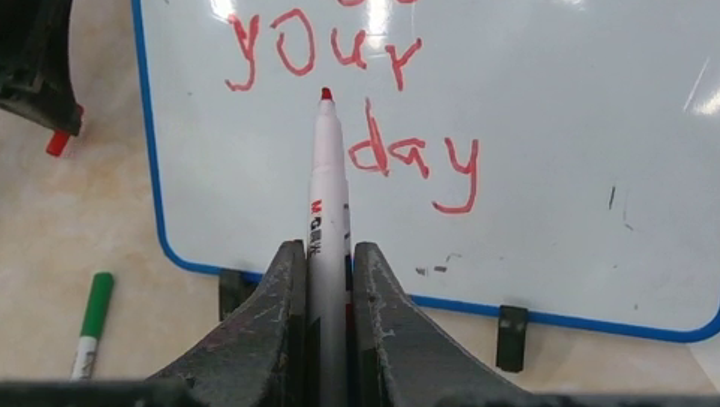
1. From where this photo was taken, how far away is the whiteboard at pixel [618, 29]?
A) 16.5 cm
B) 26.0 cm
B)
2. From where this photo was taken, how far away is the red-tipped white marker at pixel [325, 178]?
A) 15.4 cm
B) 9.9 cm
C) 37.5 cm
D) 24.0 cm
A)
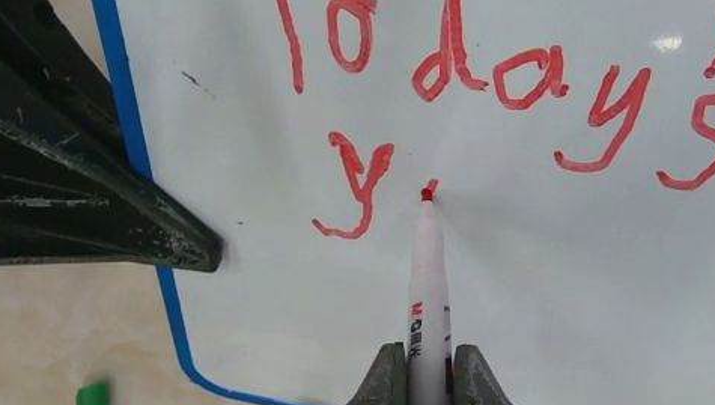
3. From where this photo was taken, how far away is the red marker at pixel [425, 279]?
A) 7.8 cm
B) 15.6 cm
B)
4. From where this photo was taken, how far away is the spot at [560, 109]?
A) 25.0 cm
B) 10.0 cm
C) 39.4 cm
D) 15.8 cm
D)
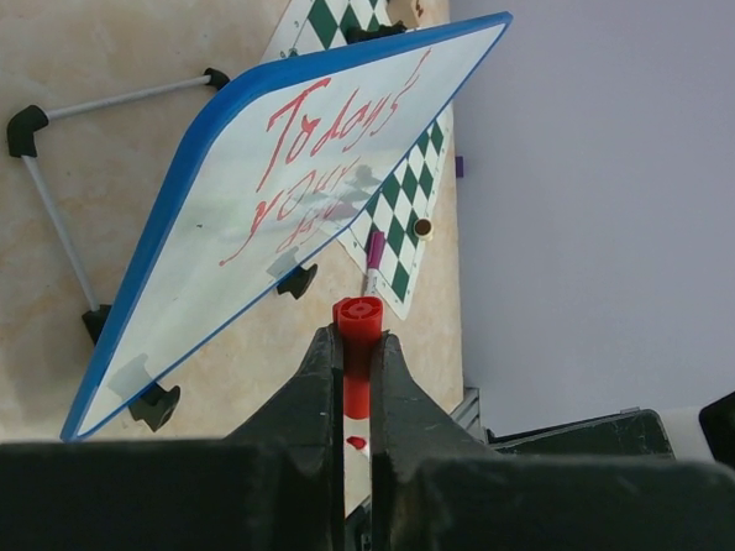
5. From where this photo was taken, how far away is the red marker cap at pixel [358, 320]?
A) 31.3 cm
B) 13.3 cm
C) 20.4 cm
B)
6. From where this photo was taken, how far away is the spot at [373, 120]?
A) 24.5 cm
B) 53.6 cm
A)
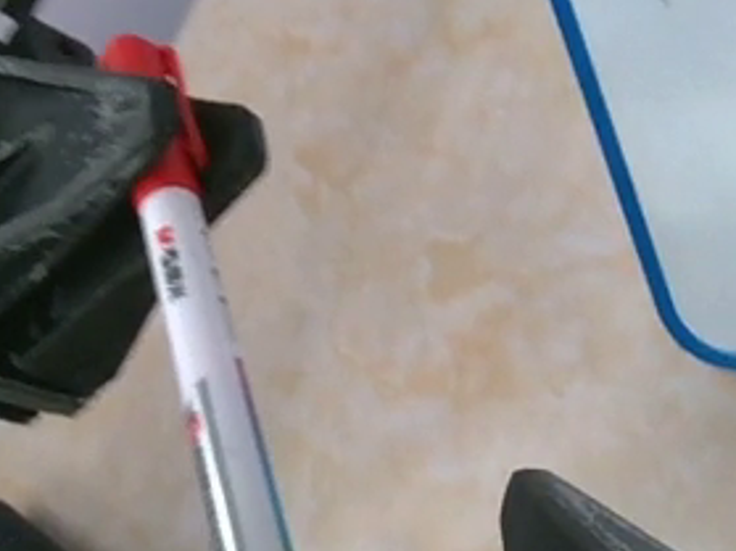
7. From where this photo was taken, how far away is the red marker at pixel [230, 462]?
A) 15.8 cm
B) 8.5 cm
A)
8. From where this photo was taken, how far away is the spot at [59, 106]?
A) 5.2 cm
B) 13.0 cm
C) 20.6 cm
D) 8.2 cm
C)
